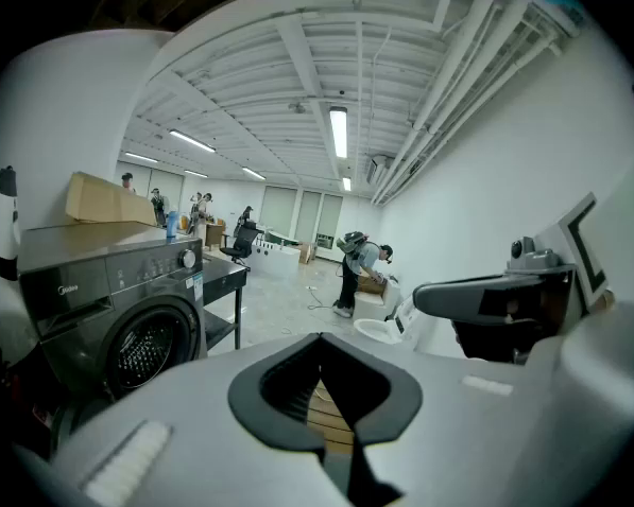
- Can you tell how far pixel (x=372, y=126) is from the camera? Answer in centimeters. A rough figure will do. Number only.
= 189
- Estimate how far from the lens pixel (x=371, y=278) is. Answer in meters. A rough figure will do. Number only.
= 2.40
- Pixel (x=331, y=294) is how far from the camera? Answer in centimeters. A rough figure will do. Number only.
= 313
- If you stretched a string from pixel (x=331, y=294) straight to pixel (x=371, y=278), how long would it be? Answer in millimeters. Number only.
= 1009
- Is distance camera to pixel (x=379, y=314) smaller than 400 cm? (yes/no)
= Yes.
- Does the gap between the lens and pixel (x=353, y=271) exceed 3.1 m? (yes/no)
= No.
